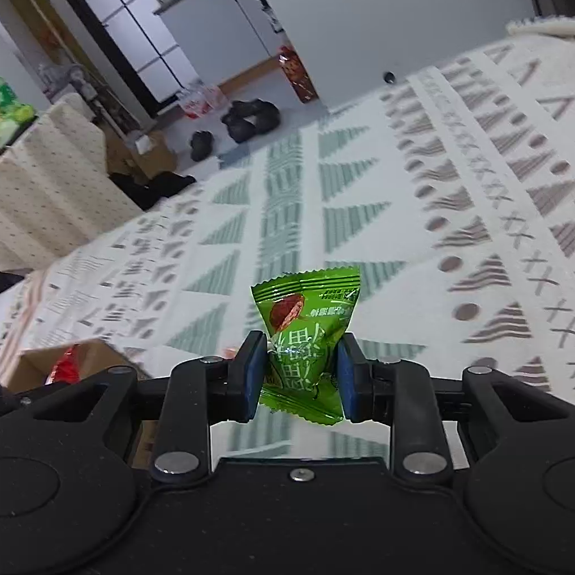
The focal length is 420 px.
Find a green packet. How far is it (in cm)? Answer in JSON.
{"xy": [307, 310], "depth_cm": 13.2}
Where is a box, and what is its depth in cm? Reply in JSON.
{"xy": [93, 355], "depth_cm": 28.1}
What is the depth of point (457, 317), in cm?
27.1
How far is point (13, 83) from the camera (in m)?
1.459
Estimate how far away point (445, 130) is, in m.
0.423
